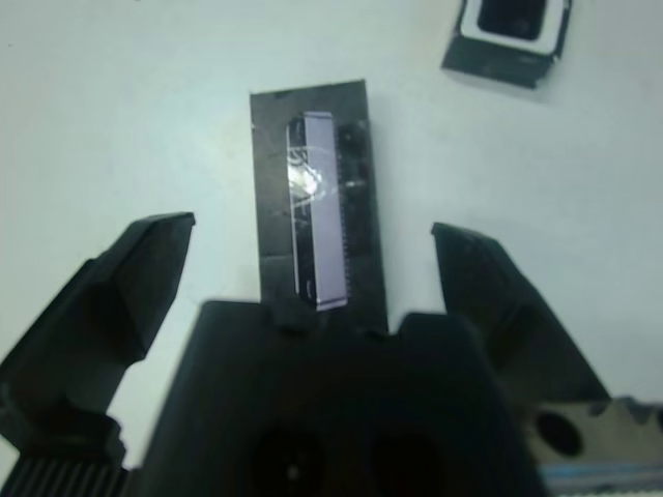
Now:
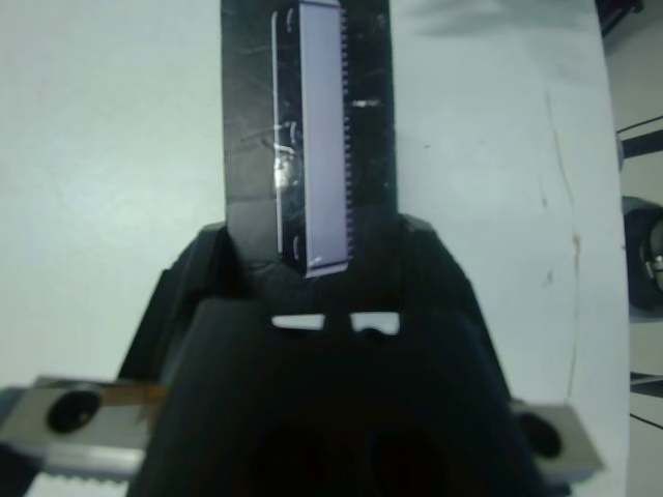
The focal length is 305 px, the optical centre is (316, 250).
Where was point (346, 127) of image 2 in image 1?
moved
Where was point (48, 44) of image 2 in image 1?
out of view
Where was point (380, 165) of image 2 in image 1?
moved
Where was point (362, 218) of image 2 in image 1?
moved
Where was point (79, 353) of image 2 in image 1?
[260, 65]
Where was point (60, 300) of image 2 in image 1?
[260, 19]
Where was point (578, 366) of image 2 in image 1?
out of view
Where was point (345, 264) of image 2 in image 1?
moved
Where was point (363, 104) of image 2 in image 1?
moved
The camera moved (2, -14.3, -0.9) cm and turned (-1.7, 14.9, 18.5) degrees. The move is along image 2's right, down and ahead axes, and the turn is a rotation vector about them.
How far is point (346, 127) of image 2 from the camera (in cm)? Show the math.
Match in image 1: it moved, so can't triangulate
Depth ≈ 9.5 cm
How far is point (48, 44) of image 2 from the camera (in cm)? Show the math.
Match in image 1: out of view, so can't triangulate
Depth ≈ 17.4 cm
